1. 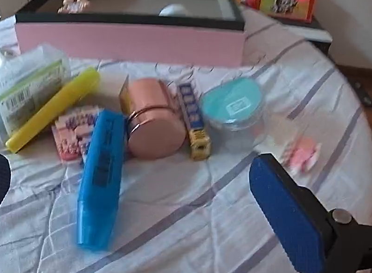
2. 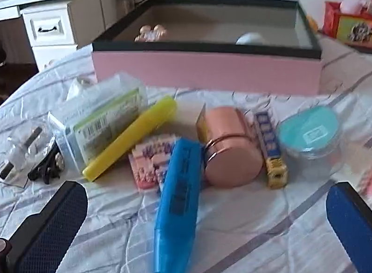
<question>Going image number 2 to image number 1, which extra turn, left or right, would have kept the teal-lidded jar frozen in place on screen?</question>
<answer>left</answer>
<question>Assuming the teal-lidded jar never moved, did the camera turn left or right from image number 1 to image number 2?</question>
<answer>left</answer>
